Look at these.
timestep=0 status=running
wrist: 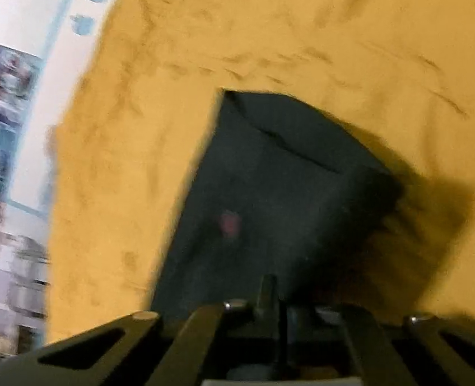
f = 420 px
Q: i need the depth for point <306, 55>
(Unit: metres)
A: ~0.299 meters
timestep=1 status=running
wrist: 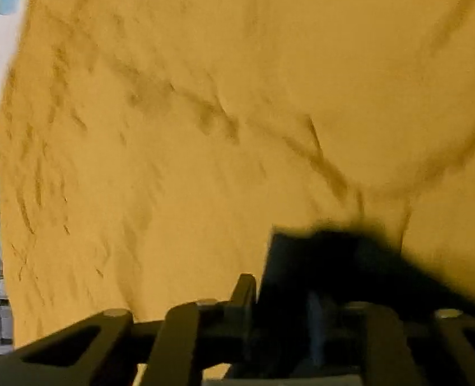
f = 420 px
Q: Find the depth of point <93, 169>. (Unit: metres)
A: ~0.547 meters
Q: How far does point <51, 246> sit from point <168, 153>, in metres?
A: ~0.691 meters
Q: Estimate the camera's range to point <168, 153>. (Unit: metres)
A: ~0.305 meters
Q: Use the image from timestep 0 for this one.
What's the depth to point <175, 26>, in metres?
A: ~0.928 meters
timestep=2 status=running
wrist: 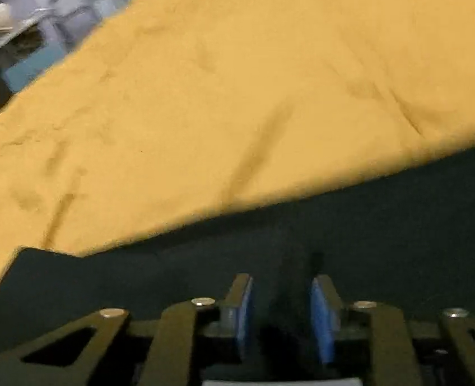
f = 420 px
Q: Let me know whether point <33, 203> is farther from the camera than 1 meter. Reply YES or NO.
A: NO
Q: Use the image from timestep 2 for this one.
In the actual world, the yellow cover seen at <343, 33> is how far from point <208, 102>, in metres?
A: ~0.185 meters
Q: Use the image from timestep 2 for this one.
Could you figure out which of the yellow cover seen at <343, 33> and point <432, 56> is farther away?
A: the yellow cover seen at <343, 33>
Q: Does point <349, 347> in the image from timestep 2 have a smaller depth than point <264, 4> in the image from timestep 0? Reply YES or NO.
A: YES
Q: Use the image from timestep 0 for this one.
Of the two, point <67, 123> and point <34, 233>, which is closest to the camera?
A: point <67, 123>
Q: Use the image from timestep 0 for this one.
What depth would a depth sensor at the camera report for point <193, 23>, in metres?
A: ~0.753 meters
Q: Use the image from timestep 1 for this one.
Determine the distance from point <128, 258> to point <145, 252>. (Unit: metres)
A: ~0.035 meters
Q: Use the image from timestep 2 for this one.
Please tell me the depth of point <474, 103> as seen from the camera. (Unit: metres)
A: ~0.268 meters
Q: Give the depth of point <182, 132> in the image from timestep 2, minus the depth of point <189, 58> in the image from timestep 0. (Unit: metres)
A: -0.240 meters
